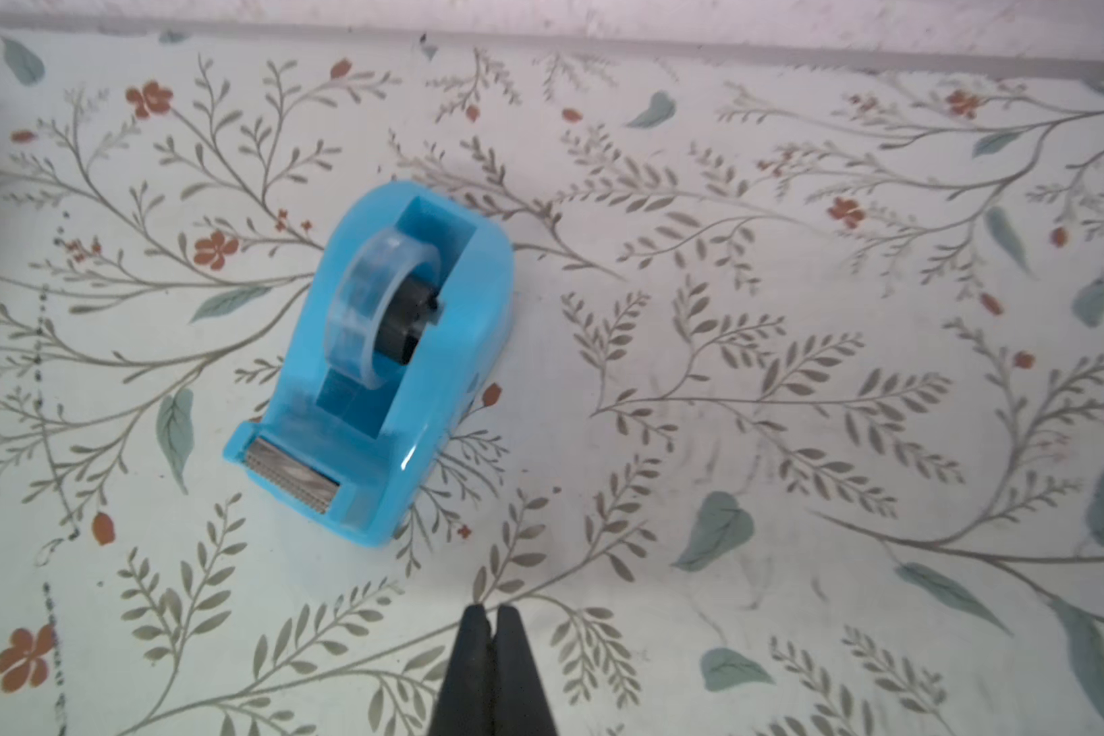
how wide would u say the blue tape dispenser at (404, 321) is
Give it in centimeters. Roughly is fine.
6 cm.
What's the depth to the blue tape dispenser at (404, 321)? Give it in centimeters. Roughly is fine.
12 cm.
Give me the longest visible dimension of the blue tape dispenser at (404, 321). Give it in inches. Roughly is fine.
4 in.
